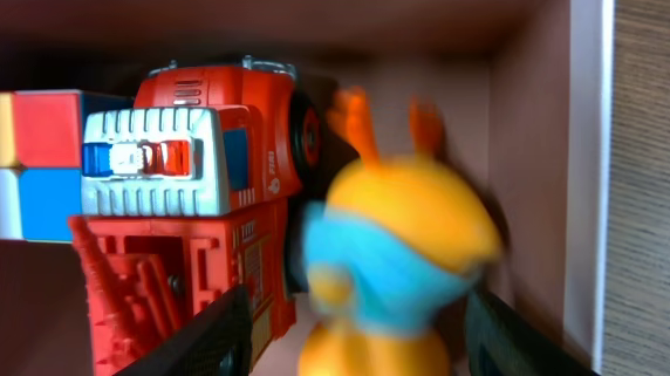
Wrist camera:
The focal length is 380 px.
Relative to my gripper, is the red toy truck on the left or the right?
Answer: left
Say the depth of the red toy truck. [inches] A rough figure will do.
Answer: 4
In the robot's wrist image, does the tool tip move up or down to aim at the red toy truck?
Answer: up
